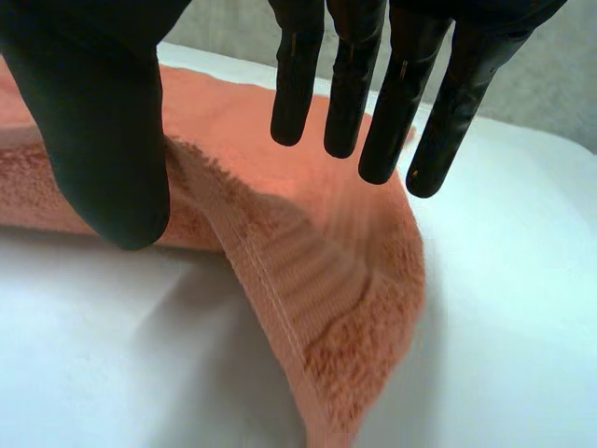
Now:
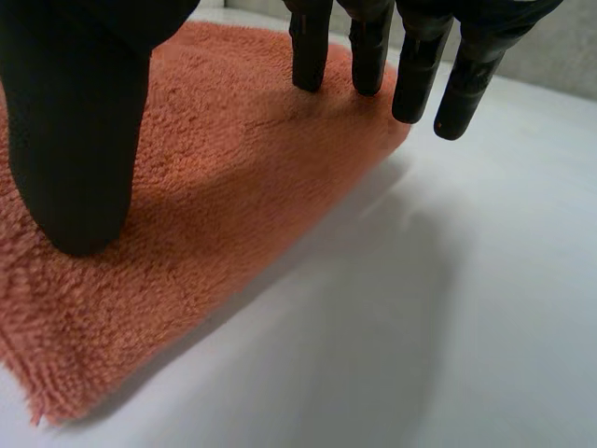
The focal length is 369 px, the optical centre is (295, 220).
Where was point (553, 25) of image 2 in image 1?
[247, 14]
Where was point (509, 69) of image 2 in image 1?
[229, 49]
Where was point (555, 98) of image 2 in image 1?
[256, 67]
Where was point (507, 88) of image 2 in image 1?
[223, 62]
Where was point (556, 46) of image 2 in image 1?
[253, 29]
